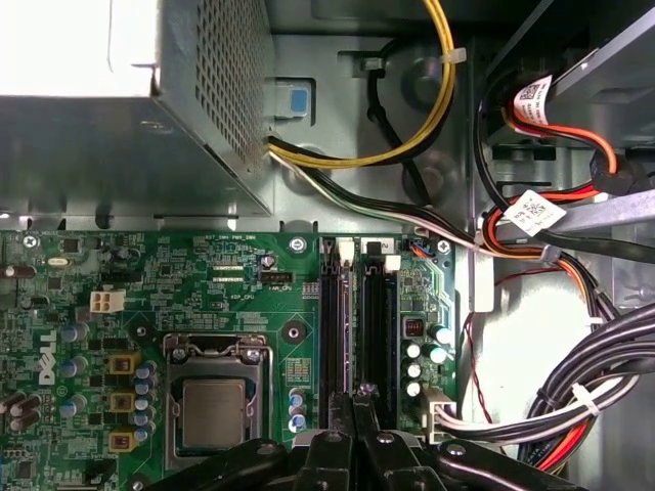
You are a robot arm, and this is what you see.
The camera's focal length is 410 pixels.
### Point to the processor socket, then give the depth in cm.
x=214, y=409, 19 cm

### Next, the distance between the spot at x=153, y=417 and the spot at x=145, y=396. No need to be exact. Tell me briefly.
Straight line: 1 cm.

